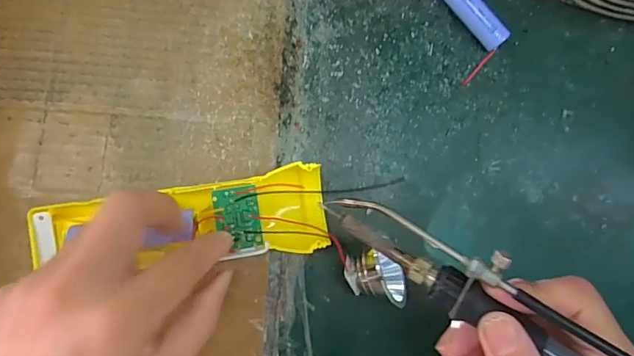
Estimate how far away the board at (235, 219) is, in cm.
26.4
